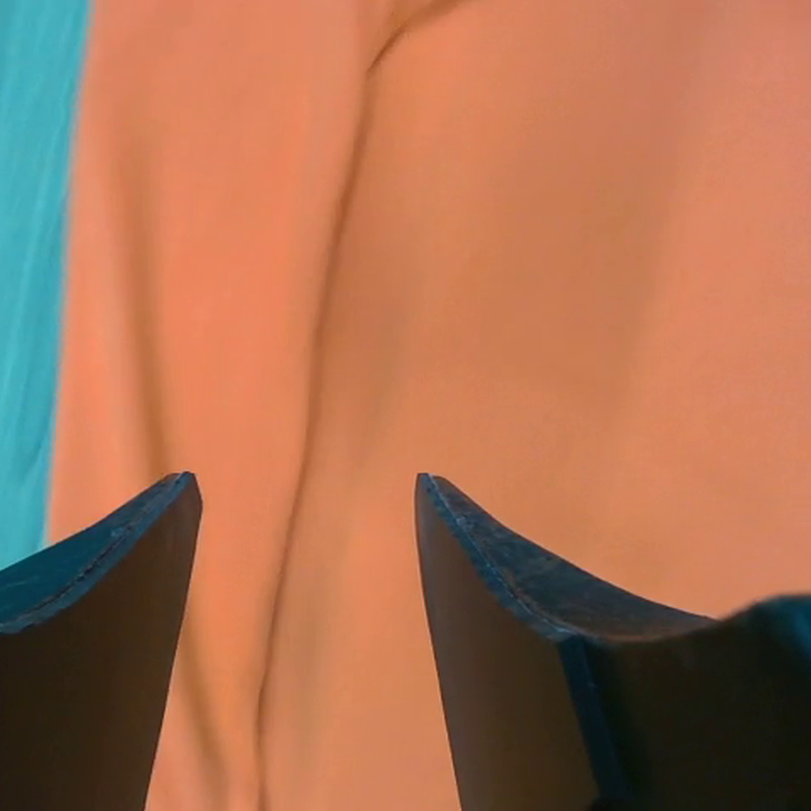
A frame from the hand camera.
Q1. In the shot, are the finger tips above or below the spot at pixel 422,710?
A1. above

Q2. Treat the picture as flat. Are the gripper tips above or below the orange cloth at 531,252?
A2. below

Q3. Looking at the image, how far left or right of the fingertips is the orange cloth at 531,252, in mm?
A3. 78 to the right

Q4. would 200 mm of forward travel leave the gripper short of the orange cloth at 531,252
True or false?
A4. false

